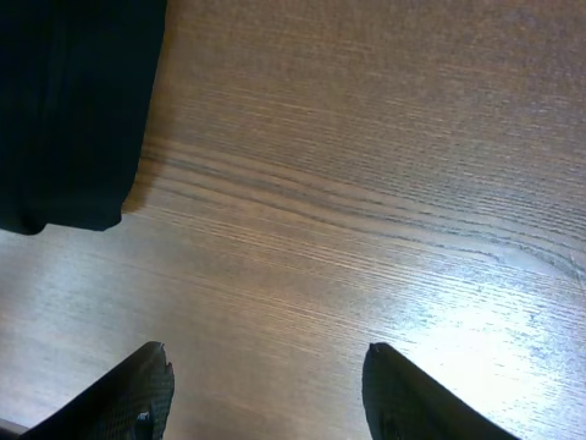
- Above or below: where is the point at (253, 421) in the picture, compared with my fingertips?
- Below
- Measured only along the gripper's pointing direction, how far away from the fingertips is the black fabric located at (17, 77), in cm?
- About 19.1 cm
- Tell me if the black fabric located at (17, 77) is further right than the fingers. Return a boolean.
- False
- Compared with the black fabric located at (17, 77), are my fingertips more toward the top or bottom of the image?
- Bottom
